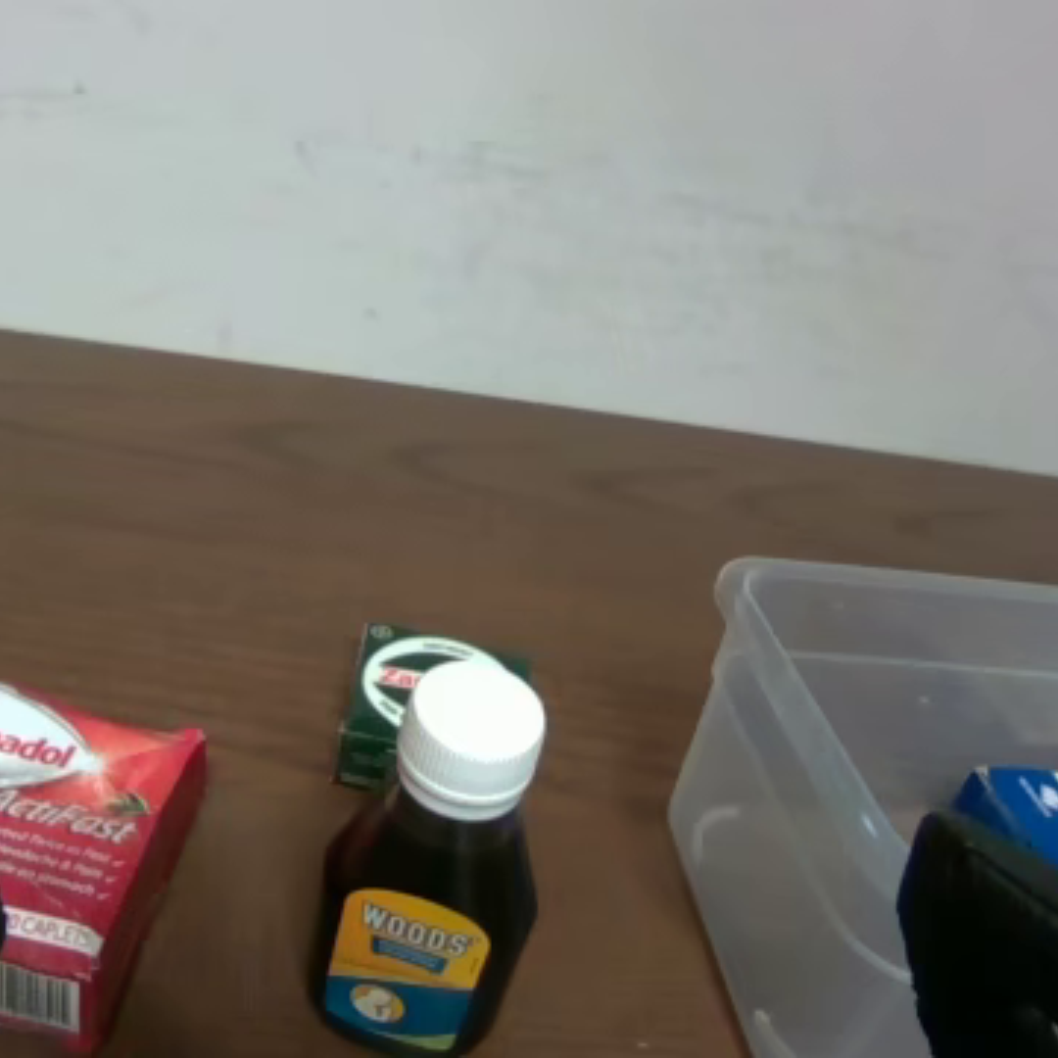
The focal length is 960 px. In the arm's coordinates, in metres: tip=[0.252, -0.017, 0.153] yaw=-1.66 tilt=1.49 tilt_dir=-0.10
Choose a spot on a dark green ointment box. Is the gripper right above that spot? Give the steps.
Dark green ointment box: at (404, 650)
Where the gripper would land: below the image
Gap right in the image: about 0.017 m
Gap up in the image: about 0.208 m
Image right, in the arm's axes = (cos(yaw), sin(yaw)) = (cos(-1.66), sin(-1.66)) = (-0.089, -0.996)
Image up, in the arm's axes = (-sin(yaw), cos(yaw)) = (0.996, -0.089)
Move = gap right * image right + gap up * image up = 0.017 * (-0.089, -0.996) + 0.208 * (0.996, -0.089) = (0.206, -0.035) m
New position = tip + move = (0.252, -0.017) + (0.206, -0.035) = (0.458, -0.052) m
Distance to move = sqrt(0.206^2 + (-0.035)^2) = 0.209 m
Lined up (within 0.02 m)? 0.209 >= 0.02, so no
